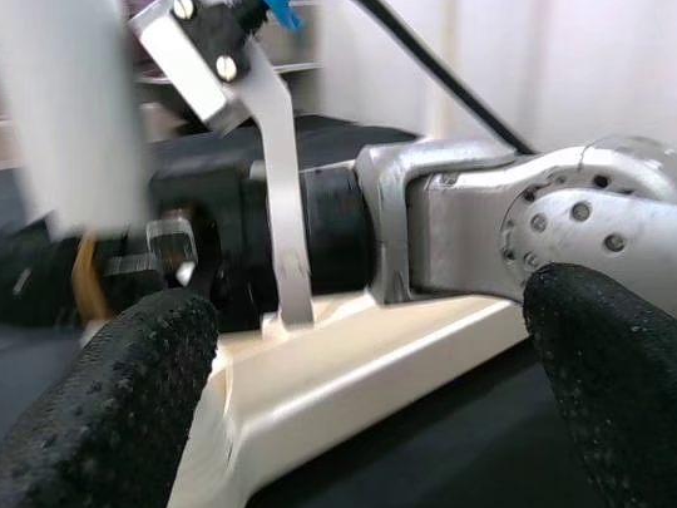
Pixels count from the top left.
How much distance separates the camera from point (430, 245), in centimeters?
16.8 cm
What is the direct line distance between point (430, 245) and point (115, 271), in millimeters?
99 mm
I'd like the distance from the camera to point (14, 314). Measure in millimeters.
151 mm
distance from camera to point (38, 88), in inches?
6.1 in
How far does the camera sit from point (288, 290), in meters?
0.163 m
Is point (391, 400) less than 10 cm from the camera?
nope
